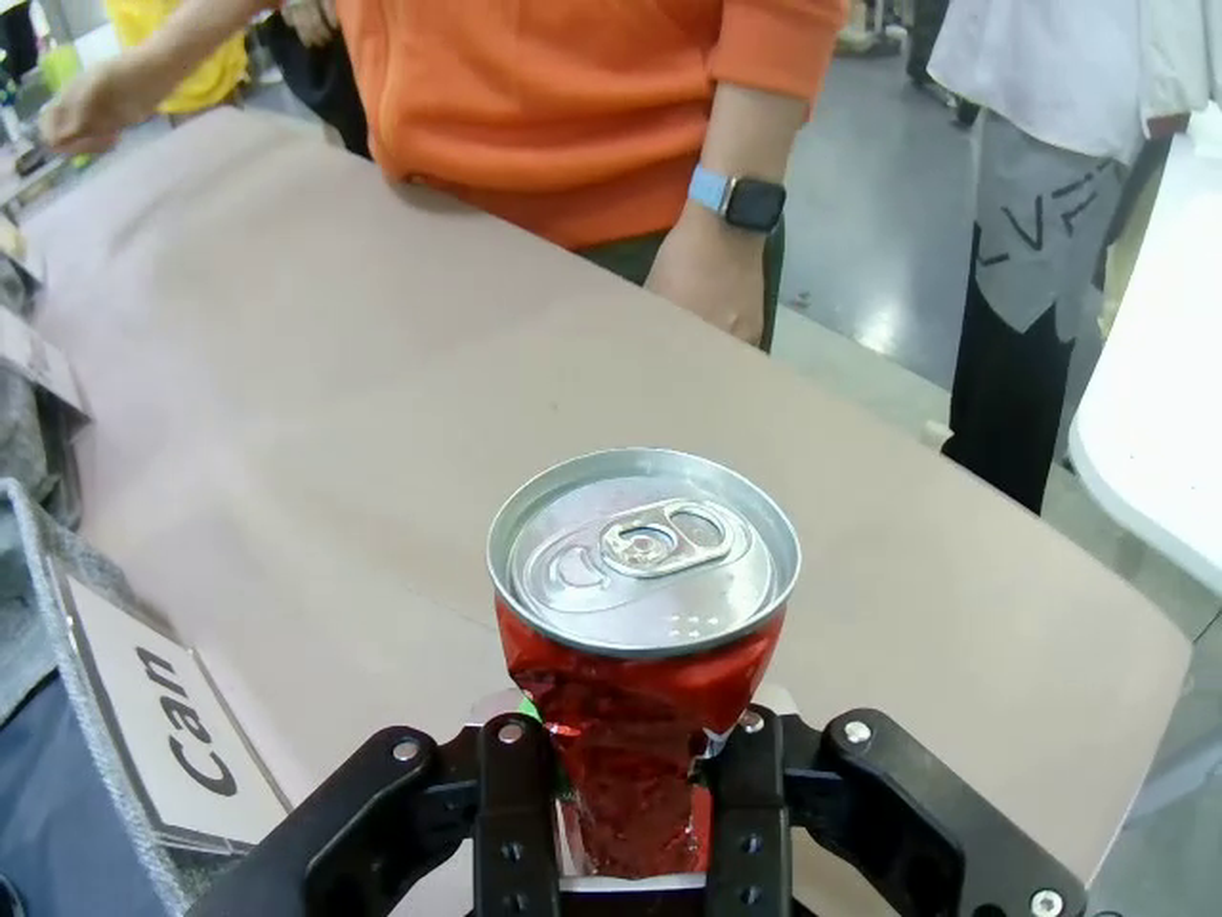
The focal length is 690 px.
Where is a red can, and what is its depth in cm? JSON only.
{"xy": [642, 564], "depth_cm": 10.9}
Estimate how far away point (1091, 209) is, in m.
0.685
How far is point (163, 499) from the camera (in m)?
0.309
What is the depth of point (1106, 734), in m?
0.196
